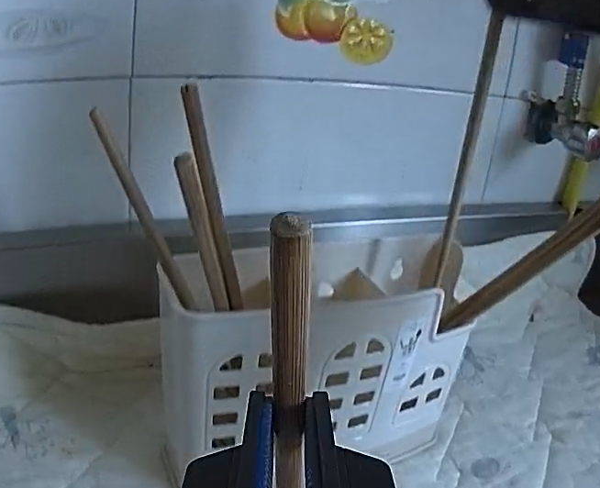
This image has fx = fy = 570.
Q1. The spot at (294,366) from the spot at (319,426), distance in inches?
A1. 0.6 inches

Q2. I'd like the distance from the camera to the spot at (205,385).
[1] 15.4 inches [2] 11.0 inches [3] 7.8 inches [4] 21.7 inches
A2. 2

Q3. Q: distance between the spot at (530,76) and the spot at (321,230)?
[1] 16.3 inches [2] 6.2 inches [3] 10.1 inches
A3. 3

